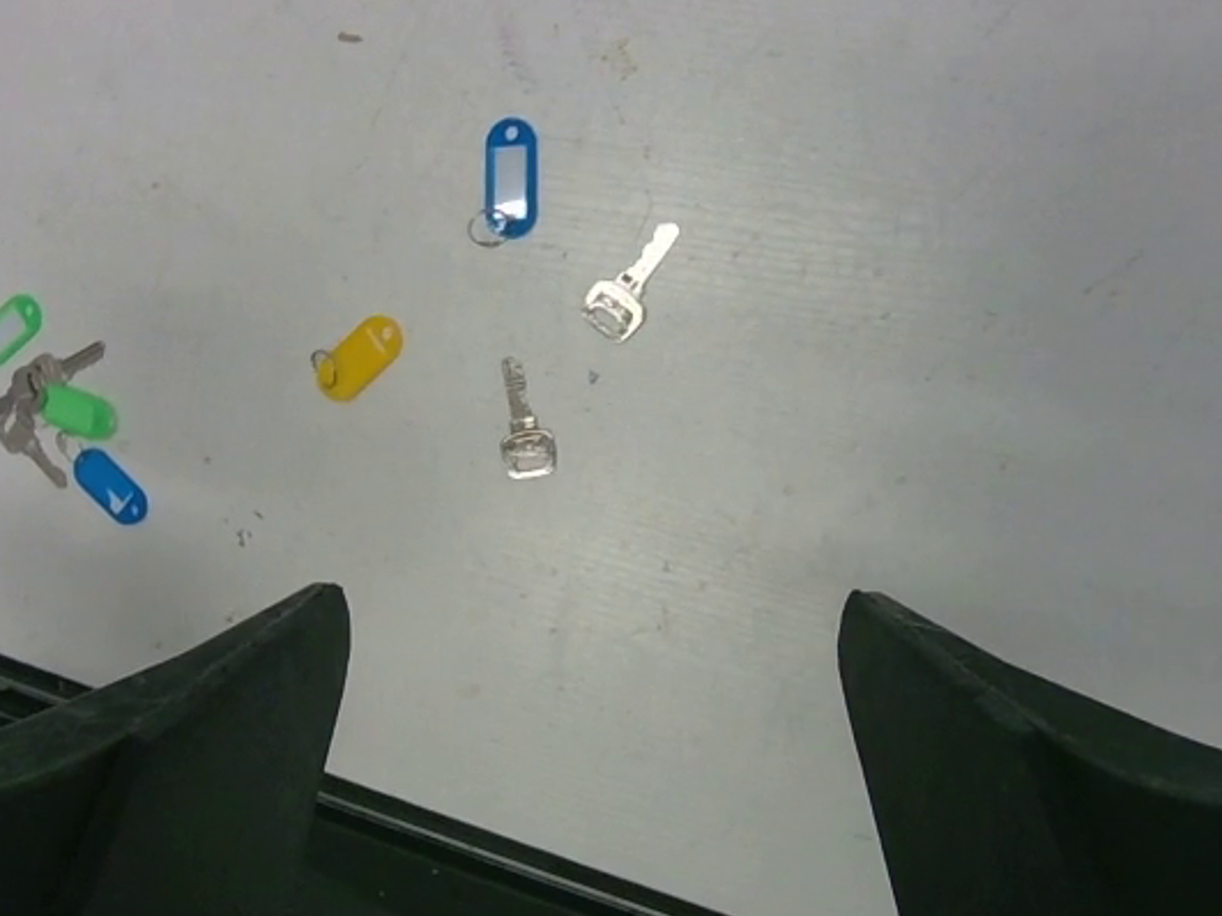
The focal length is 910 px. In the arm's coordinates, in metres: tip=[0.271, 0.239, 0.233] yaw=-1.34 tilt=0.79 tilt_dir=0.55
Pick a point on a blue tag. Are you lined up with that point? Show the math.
Blue tag: at (100, 475)
Going straight down, the gripper lands at: (772, 473)
Gap right in the picture: about -0.344 m
Gap up in the picture: about -0.013 m
Picture right, in the arm's axes = (cos(yaw), sin(yaw)) = (cos(-1.34), sin(-1.34)) = (0.229, -0.973)
Picture up, in the arm's axes = (-sin(yaw), cos(yaw)) = (0.973, 0.229)
Move = gap right * picture right + gap up * picture up = -0.344 * (0.229, -0.973) + (-0.013) * (0.973, 0.229) = (-0.091, 0.332) m
New position = tip + move = (0.271, 0.239) + (-0.091, 0.332) = (0.180, 0.571) m
Length of the move = sqrt((-0.091)^2 + 0.332^2) = 0.344 m
Lined up (within 0.02 m)? 0.344 >= 0.02, so no
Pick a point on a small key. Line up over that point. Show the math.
Small key: at (530, 452)
Going straight down, the gripper lands at: (772, 473)
Gap right in the picture: about -0.105 m
Gap up in the picture: about 0.005 m
Picture right, in the arm's axes = (cos(yaw), sin(yaw)) = (cos(-1.34), sin(-1.34)) = (0.229, -0.973)
Picture up, in the arm's axes = (-sin(yaw), cos(yaw)) = (0.973, 0.229)
Move = gap right * picture right + gap up * picture up = -0.105 * (0.229, -0.973) + 0.005 * (0.973, 0.229) = (-0.019, 0.103) m
New position = tip + move = (0.271, 0.239) + (-0.019, 0.103) = (0.252, 0.342) m
Length of the move = sqrt((-0.019)^2 + 0.103^2) = 0.105 m
Lined up to begin with (within 0.02 m)? 0.105 >= 0.02, so no
